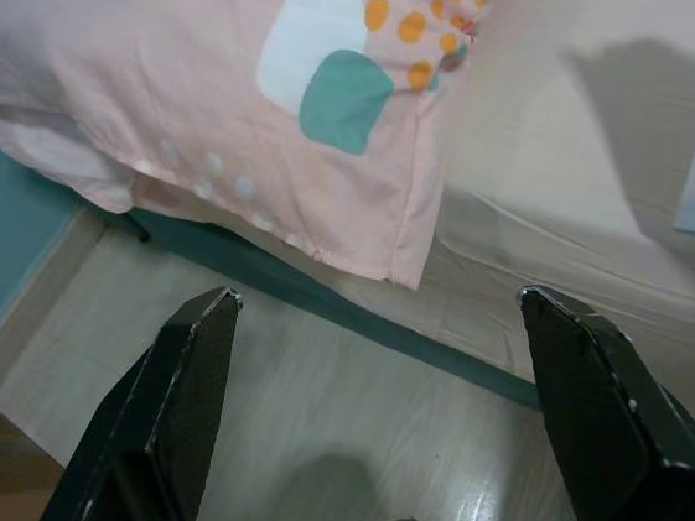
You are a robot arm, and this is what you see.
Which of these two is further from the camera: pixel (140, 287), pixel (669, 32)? Pixel (140, 287).
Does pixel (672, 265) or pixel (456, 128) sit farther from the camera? Pixel (456, 128).
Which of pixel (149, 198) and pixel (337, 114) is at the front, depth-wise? Pixel (337, 114).
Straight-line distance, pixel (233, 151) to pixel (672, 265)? Approximately 25.3 centimeters.
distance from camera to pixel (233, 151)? Approximately 26.6 centimeters.
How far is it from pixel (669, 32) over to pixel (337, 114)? Approximately 25.0 centimeters.
